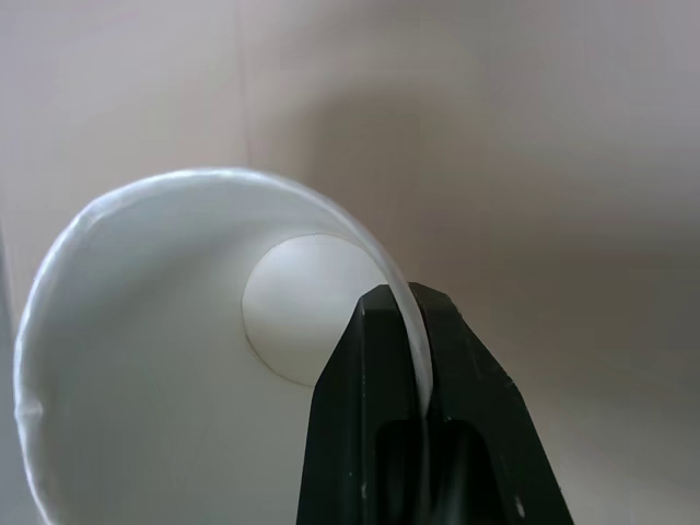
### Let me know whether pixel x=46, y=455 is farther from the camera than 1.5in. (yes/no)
Yes

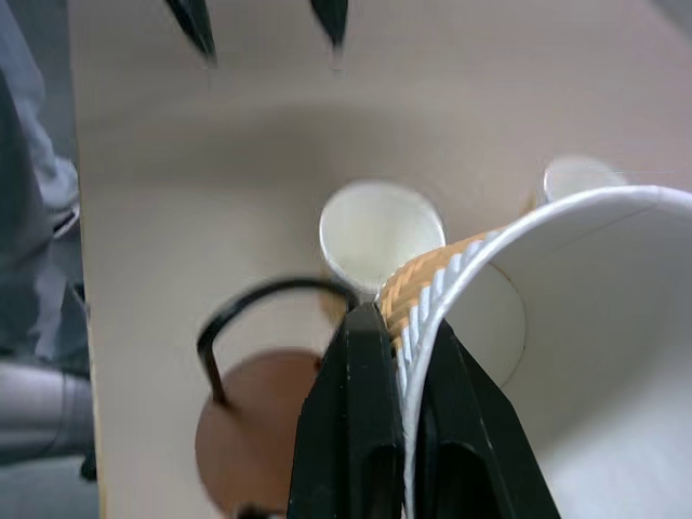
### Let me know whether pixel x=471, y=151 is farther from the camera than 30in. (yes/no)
No

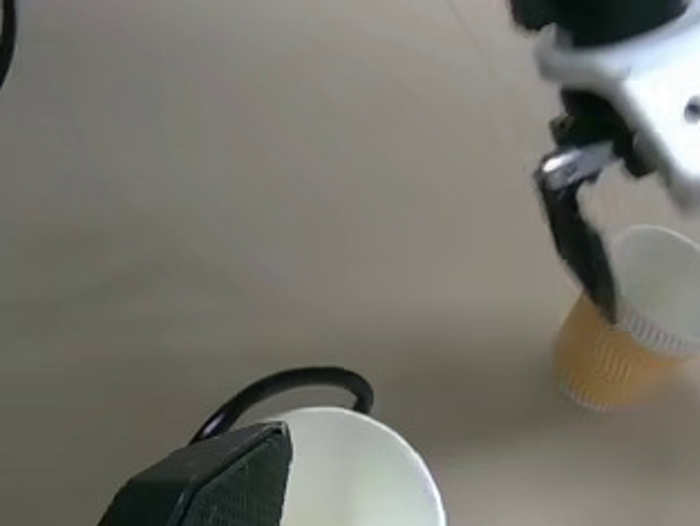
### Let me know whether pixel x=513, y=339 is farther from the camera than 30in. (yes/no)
No

